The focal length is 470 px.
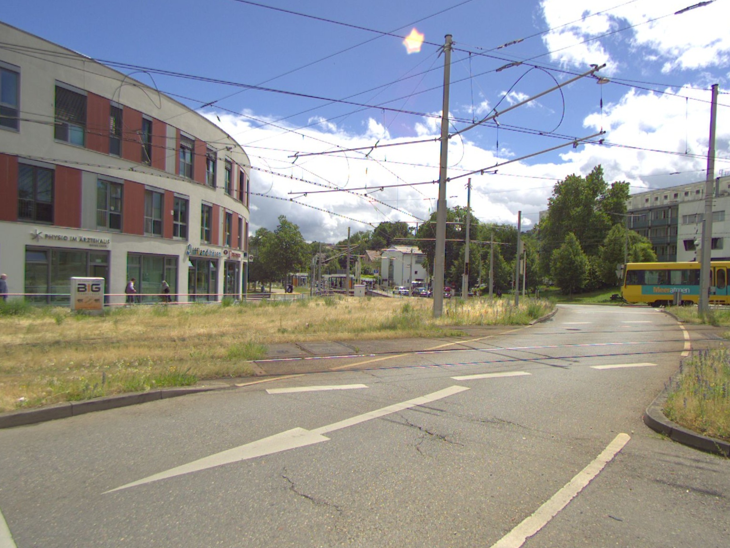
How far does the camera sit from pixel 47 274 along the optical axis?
2238 centimetres

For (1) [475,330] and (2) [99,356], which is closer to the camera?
(2) [99,356]

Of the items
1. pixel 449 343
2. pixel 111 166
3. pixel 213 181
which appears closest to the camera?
pixel 449 343

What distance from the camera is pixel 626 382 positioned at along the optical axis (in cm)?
729

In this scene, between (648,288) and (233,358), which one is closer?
(233,358)

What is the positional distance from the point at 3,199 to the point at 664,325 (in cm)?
2757

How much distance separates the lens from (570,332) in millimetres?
13963

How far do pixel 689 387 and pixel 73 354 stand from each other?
959cm

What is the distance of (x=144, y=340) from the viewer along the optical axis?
34.5 ft

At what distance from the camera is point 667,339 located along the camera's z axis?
12.6 meters

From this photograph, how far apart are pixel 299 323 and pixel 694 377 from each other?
9.85 metres

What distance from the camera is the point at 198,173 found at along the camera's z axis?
32.3 m

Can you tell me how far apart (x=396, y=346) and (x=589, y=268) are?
6947 cm

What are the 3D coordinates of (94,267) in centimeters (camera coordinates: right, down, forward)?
(-1522, -33, 2564)

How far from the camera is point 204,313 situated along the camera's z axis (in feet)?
56.7

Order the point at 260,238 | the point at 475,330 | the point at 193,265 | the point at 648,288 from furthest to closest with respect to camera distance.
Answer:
the point at 260,238
the point at 648,288
the point at 193,265
the point at 475,330

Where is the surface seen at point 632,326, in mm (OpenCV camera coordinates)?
(9051, 1710, 16362)

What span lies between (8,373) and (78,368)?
3.32ft

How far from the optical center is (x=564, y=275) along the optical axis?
220ft

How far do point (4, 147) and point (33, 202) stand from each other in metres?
2.54

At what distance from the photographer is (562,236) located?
222 ft

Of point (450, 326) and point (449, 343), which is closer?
point (449, 343)

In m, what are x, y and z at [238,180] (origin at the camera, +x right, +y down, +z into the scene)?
(-11.34, -7.96, 41.31)
